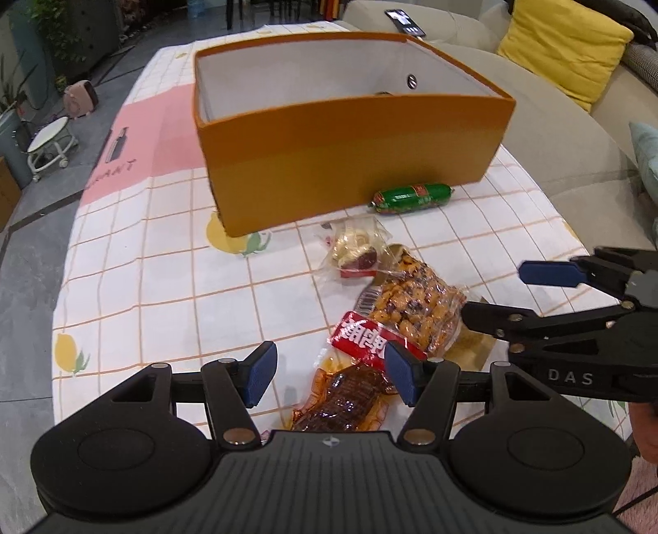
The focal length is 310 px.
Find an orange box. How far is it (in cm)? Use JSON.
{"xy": [349, 164], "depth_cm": 23.6}
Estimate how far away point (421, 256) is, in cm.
25.9
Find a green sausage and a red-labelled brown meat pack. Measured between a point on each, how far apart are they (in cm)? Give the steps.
Green sausage: at (411, 198), depth ≈ 26.9 cm
Red-labelled brown meat pack: at (349, 390), depth ≈ 17.8 cm
Gap across the image ≈ 15.3 cm
Depth gap = 26.9 - 17.8 = 9.1 cm
Straight-line distance = sqrt(gap across the image^2 + depth gap^2) = sqrt(15.3^2 + 9.1^2) = 17.8 cm
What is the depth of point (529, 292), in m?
0.246
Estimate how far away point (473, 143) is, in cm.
26.1
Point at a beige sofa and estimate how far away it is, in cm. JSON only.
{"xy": [555, 123], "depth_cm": 47.4}
